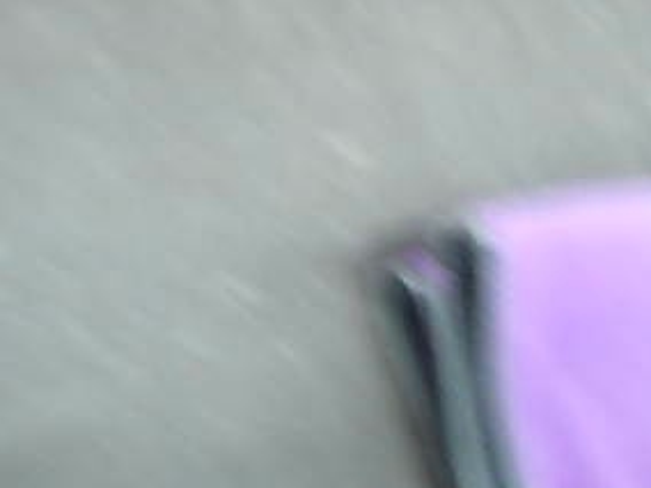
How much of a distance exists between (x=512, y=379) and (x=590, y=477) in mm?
36

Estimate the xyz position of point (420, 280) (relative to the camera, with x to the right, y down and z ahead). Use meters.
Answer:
(0.031, 0.012, 0.336)

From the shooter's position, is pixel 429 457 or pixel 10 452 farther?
pixel 429 457

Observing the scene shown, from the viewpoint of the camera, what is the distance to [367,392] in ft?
1.034

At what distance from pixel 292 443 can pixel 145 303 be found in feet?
0.201

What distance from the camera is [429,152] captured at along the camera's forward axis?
36.7 centimetres

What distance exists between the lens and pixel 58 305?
0.308 meters

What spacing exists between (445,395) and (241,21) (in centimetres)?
15.6

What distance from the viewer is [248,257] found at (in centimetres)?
33.0

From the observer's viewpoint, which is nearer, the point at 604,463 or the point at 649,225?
the point at 604,463

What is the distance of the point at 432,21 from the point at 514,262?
0.119 m

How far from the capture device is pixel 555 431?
0.301 meters

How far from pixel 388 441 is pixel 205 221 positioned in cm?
9.1

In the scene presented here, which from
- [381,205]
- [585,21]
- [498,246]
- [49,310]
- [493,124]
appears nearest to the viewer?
[49,310]

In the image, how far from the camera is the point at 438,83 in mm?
384

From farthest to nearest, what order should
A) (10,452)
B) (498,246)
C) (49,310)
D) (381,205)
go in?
(381,205) → (498,246) → (49,310) → (10,452)

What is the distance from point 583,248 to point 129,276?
0.472ft

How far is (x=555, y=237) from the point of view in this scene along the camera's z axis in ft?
1.098

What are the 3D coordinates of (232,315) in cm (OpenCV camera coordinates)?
(-2.8, 2.2, 31.9)

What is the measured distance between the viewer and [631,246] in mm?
339

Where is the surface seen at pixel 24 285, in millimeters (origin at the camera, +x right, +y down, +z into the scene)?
(-89, 12, 309)

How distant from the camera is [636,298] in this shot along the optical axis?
1.080 feet

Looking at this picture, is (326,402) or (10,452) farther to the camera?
(326,402)
